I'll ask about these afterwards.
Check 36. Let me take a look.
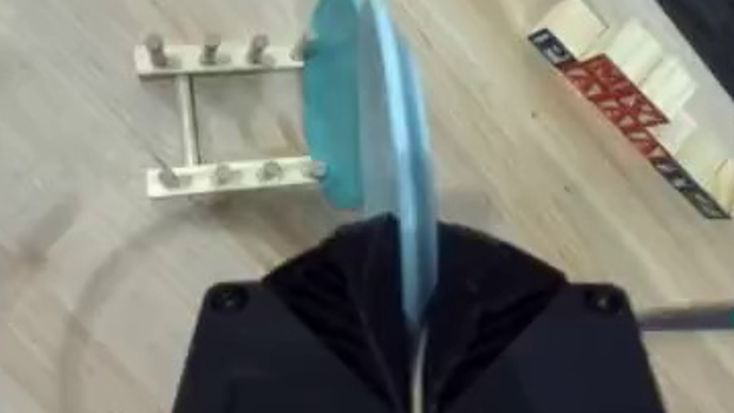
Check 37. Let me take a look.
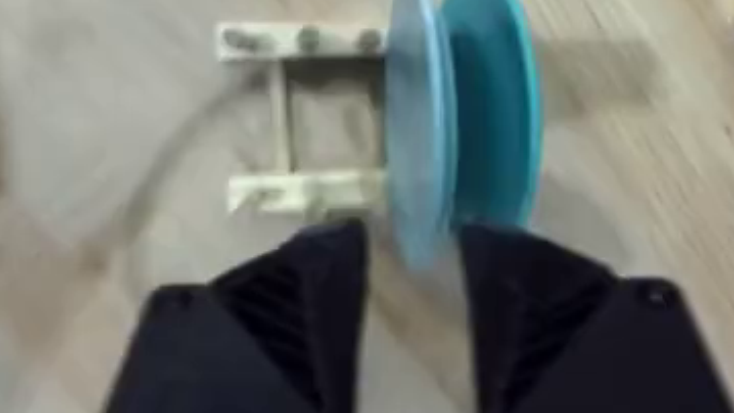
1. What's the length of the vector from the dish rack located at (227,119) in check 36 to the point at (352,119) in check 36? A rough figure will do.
Somewhere around 10 cm.
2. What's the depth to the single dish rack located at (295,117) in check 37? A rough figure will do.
Approximately 34 cm.
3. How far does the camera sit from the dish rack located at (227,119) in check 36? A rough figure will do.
It's 44 cm away.
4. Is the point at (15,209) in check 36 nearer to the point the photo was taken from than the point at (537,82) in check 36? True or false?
true
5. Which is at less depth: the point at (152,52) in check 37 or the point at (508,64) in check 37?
The point at (508,64) in check 37 sits closer.
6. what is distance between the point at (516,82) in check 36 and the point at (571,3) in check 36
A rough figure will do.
About 6 cm apart.
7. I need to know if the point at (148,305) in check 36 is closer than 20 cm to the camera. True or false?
false
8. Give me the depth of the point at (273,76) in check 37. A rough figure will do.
Roughly 33 cm.
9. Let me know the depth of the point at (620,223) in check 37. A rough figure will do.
Maybe 36 cm.
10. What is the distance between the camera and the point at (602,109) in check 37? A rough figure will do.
About 35 cm.
